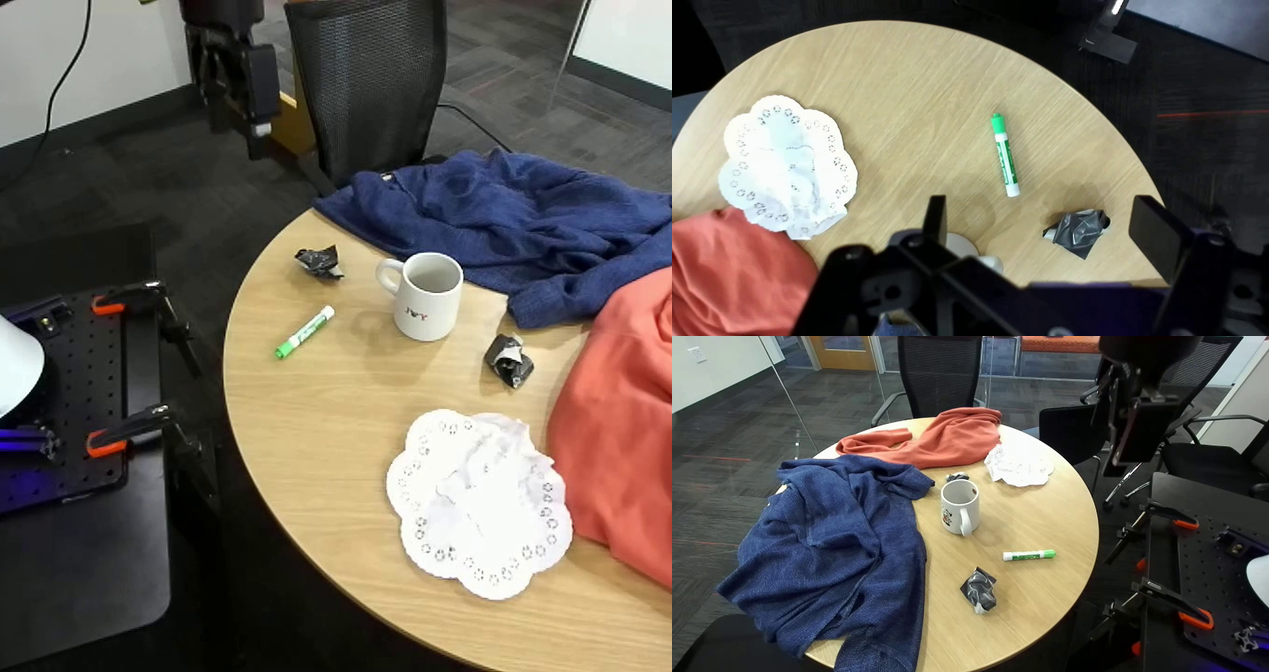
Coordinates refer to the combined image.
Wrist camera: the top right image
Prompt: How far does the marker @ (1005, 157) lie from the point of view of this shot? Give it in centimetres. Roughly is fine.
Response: 47 cm

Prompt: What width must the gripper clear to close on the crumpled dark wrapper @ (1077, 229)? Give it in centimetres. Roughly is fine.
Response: 6 cm

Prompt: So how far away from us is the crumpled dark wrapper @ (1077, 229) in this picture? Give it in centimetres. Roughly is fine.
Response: 49 cm

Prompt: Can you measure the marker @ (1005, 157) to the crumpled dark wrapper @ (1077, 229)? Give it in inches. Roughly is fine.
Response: 6 in

